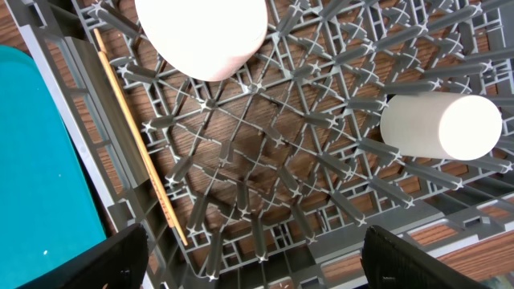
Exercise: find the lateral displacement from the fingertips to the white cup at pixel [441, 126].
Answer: 16.1 cm right
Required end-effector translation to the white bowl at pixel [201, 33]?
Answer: 4.1 cm left / 6.5 cm up / 14.5 cm forward
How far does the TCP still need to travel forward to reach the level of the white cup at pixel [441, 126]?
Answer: about 13.9 cm
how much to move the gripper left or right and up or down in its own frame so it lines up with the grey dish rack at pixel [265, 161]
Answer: 1.2 cm right / 8.8 cm down
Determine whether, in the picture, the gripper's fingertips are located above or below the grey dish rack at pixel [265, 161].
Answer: below
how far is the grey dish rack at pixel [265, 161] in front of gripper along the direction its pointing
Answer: about 22.0 cm
